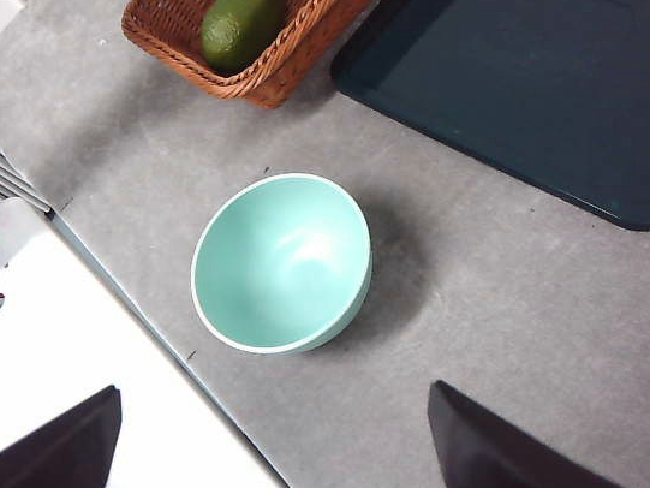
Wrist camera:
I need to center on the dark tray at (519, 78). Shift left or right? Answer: right
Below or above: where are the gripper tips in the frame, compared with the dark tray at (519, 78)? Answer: below
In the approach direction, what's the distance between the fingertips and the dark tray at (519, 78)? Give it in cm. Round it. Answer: 29cm
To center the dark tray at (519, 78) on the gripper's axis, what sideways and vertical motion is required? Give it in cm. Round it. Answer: right: 16cm, then up: 6cm
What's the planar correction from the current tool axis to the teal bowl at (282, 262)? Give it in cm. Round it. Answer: right: 1cm, then down: 6cm
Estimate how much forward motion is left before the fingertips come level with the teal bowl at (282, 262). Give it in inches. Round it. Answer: 10in
